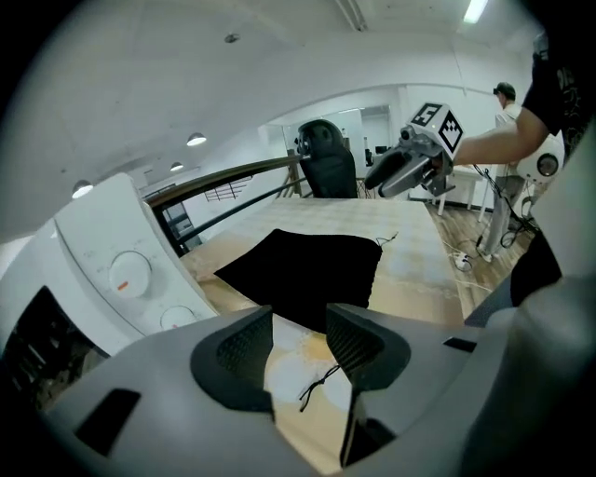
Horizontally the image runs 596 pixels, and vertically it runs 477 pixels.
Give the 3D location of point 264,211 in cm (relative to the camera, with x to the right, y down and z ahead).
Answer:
(-19.1, -14.0, 74.3)

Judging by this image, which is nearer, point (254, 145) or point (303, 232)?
point (303, 232)

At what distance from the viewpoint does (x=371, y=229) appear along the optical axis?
15.05 inches

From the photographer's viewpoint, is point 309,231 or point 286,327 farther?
point 309,231

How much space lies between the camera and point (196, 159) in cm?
487.1

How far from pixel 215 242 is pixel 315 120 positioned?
0.70 meters

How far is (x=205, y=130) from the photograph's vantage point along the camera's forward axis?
135.13 inches

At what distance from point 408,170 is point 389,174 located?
0.06 metres

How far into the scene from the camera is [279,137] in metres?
4.13

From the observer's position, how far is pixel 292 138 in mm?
4361

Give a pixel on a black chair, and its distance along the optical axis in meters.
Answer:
[326,159], 0.632 meters

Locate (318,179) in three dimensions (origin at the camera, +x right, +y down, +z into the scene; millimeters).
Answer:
(115, -335, 778)

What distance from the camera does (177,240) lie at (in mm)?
531

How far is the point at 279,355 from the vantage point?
156mm

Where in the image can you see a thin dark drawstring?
(317, 383)

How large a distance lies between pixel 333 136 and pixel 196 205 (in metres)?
7.45

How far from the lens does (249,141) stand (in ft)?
12.03

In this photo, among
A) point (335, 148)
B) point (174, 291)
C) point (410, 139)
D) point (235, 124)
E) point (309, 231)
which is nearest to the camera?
point (174, 291)

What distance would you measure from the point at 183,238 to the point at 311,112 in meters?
4.45
